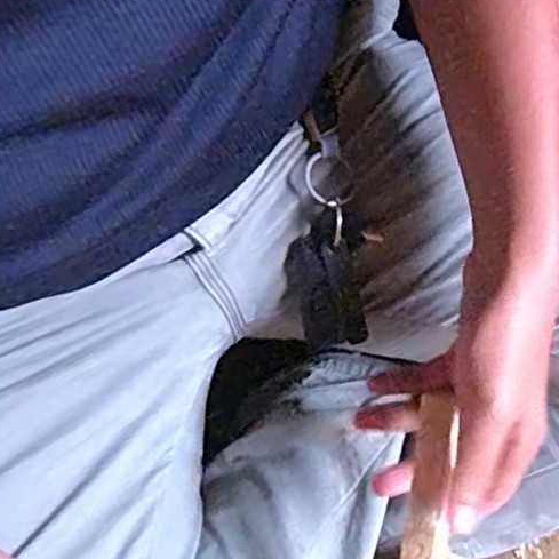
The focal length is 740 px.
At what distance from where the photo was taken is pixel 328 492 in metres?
0.496

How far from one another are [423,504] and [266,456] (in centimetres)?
16.7

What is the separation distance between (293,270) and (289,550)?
17.4 centimetres

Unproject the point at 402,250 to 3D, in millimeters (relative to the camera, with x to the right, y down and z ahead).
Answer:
(75, -17, 436)

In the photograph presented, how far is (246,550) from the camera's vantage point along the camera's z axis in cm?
45.2

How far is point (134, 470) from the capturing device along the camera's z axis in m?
0.418

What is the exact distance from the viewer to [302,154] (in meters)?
0.435

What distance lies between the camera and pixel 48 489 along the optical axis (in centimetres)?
39.5

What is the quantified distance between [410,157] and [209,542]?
0.266m

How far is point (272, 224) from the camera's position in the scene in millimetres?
436

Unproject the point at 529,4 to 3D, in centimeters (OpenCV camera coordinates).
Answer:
(11.2, -12.2, 32.3)

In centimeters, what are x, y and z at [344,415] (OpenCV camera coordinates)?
(4.7, 9.7, 52.0)

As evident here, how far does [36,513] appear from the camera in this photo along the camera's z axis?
0.389 metres

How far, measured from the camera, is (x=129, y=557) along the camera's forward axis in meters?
0.402

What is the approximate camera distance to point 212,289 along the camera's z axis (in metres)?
0.432
